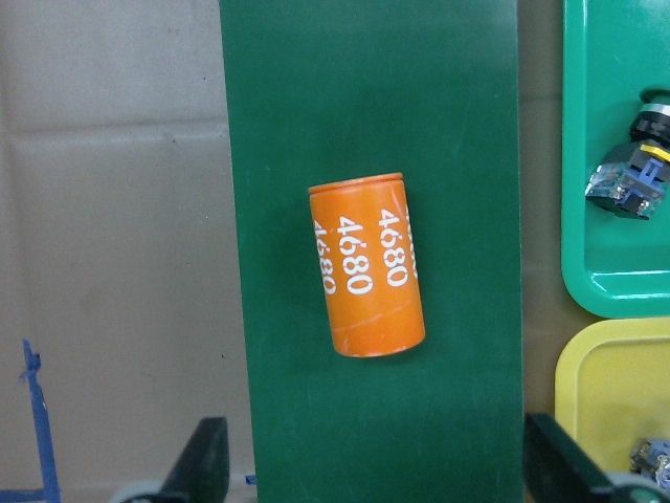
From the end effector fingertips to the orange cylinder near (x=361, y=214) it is 3.7 inches.
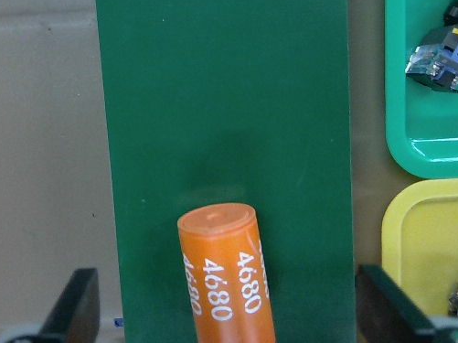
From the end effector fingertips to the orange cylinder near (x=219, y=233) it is 2.1 inches.
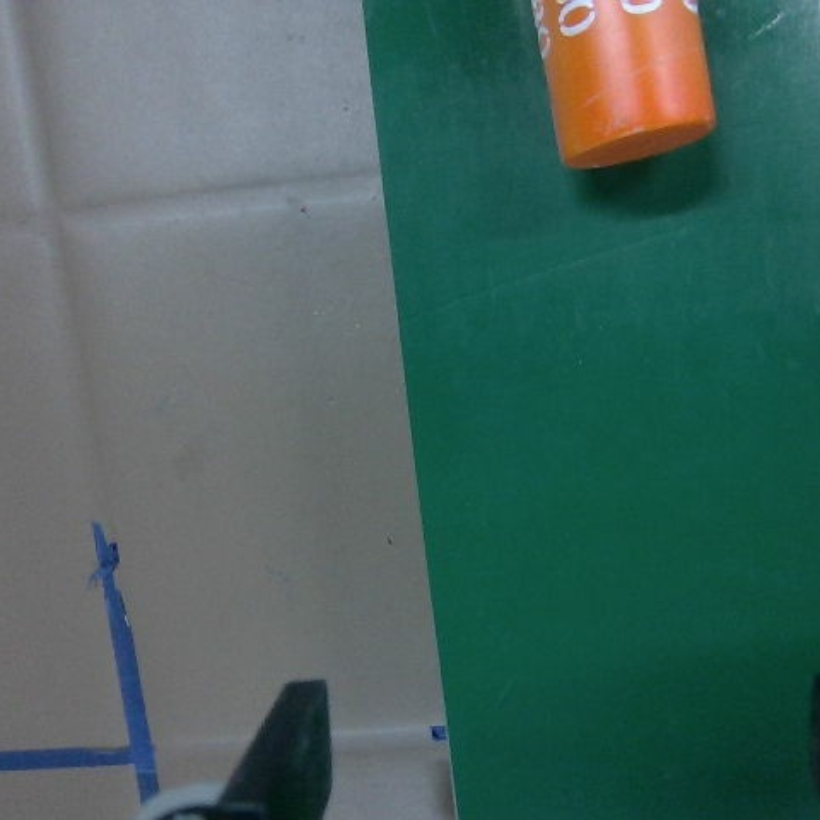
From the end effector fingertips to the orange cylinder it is 6.4 inches.
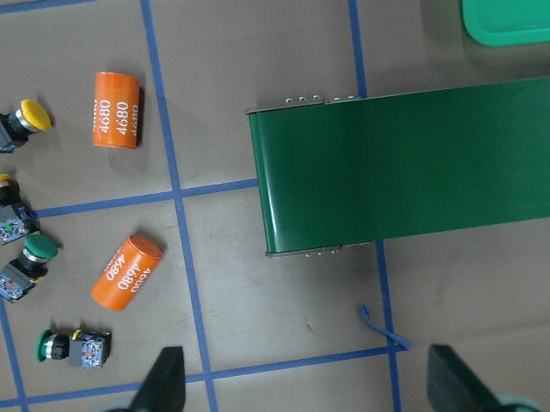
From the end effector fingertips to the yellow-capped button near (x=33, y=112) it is 17.2 inches.
